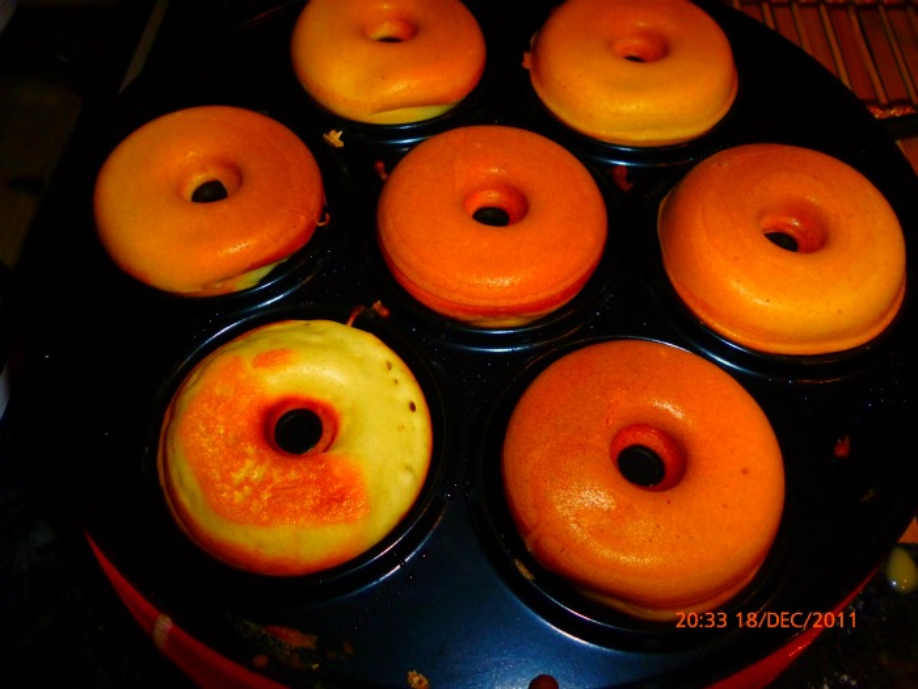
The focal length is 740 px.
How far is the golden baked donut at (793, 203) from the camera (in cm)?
23.0
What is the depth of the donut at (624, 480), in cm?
19.3
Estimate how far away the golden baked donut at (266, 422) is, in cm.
20.1
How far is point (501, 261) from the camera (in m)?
0.236
